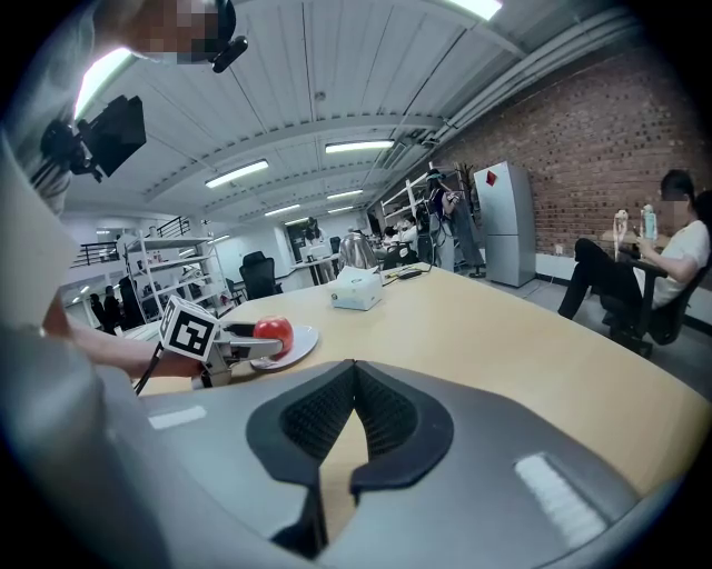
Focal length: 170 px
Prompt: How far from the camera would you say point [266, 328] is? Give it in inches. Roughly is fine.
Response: Estimated at 11 inches.

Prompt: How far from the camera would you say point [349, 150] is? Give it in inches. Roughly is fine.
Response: Estimated at 122 inches.

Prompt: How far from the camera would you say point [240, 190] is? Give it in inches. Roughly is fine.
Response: Estimated at 135 inches.

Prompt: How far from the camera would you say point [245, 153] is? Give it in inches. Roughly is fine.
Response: Estimated at 83 inches.

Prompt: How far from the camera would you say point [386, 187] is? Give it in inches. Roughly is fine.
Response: Estimated at 186 inches.

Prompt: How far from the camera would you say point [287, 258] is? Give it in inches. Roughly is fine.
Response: Estimated at 196 inches.

